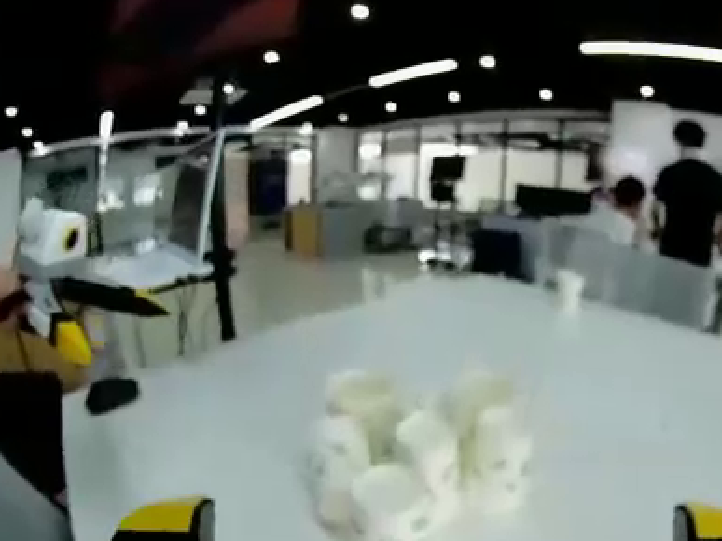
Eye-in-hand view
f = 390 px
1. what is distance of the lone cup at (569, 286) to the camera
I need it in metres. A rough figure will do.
0.88m
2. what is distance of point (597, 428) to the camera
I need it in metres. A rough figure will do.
0.41m
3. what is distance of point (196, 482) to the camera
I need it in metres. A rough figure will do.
0.36m
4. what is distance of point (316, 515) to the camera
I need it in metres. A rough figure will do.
0.31m
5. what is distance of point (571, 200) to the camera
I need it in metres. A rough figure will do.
4.39m
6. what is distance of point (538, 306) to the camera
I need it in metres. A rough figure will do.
0.93m
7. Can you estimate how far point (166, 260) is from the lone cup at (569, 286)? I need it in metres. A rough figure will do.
0.94m
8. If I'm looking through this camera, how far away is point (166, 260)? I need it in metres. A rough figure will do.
0.79m
